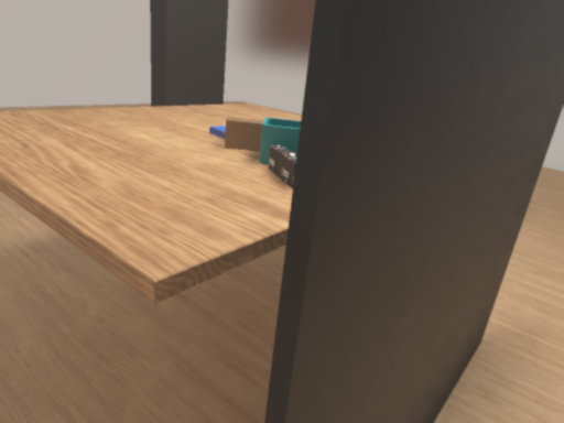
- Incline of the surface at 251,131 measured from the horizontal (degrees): 90
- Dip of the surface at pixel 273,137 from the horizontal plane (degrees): 90
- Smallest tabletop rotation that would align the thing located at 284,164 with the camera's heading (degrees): 23
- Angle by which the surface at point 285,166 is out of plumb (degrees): 0
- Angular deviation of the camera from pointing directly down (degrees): 69
